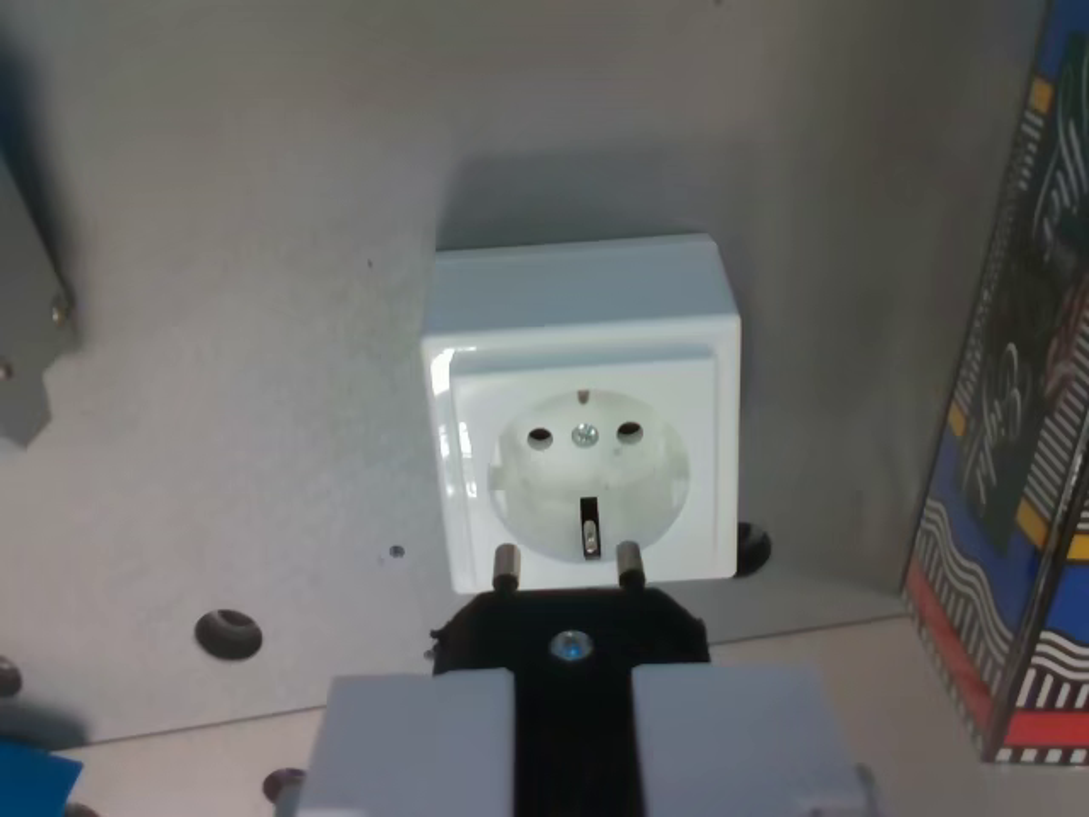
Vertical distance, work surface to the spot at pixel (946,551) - 2.1 cm.
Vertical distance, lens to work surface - 22.3 cm.
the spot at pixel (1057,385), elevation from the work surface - 4.4 cm.
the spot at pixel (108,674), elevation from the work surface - 0.0 cm.
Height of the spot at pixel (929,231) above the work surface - 0.0 cm.
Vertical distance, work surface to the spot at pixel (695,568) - 4.8 cm.
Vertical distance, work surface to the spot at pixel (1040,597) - 5.9 cm.
